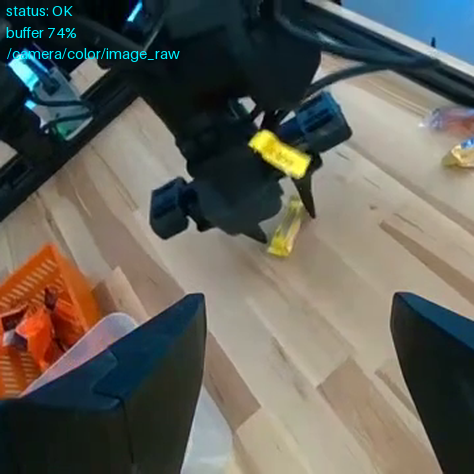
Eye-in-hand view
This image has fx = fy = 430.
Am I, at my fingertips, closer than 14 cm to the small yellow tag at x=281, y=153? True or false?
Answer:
false
